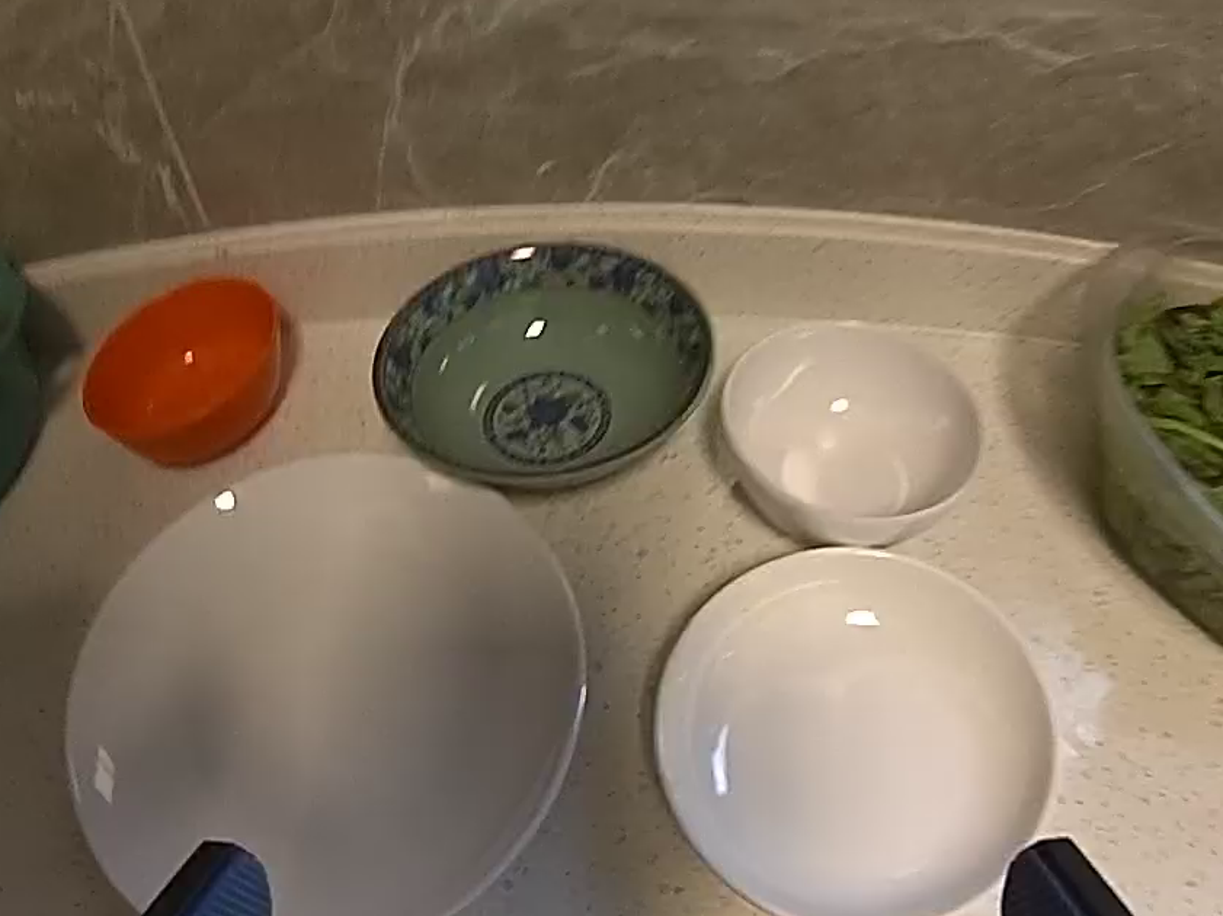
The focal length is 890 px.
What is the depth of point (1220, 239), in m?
0.380
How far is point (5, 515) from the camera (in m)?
0.411
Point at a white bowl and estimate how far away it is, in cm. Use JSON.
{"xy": [851, 441], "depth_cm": 39.8}
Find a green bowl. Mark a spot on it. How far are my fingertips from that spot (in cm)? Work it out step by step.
Where the fingertips would meet: pixel (642, 834), depth ≈ 12.9 cm
Green bowl: pixel (537, 368), depth ≈ 42.9 cm
Ahead = object depth - fingertip depth = 42.9 - 12.9 = 30.0 cm
Right of the fingertips ≈ -5.0 cm
Down from the fingertips ≈ -14.5 cm
Total distance = √(ahead² + right² + down²) = √(30.0² + (-5.0)² + (-14.5)²) = 33.7 cm
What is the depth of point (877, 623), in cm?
35.7
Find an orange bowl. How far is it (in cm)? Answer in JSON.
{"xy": [181, 381], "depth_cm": 43.5}
